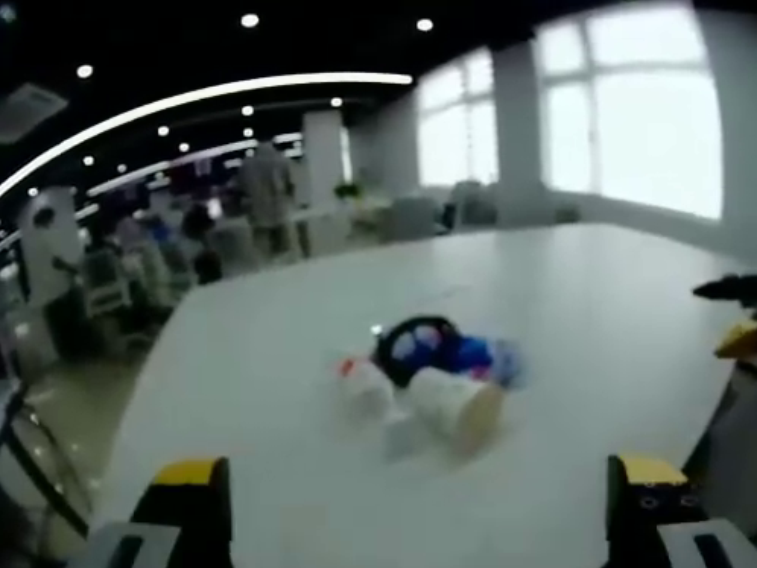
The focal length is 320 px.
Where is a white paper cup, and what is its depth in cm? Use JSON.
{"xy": [459, 406], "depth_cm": 28.7}
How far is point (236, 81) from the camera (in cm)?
284.7
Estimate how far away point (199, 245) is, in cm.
207.7
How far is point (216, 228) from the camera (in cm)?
181.3
